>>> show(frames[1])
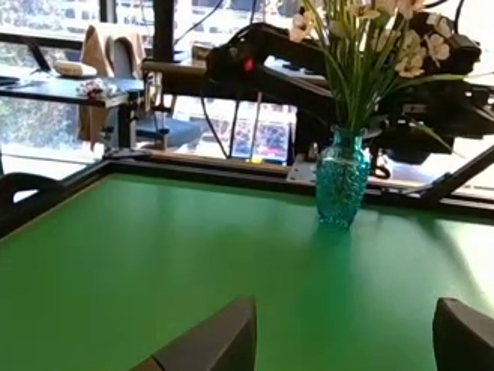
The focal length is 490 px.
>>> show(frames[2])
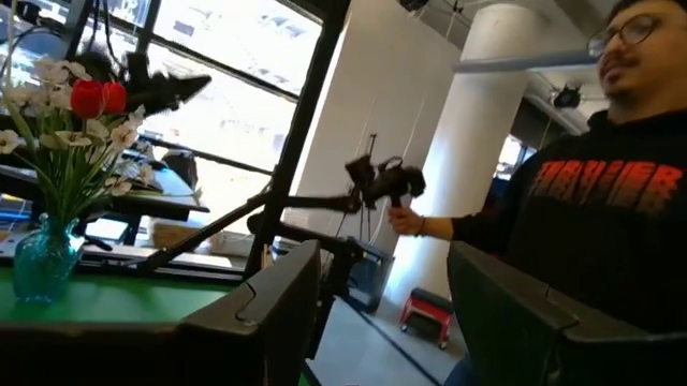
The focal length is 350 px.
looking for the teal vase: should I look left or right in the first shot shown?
Right.
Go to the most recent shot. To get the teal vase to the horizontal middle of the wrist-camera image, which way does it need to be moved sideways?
Right.
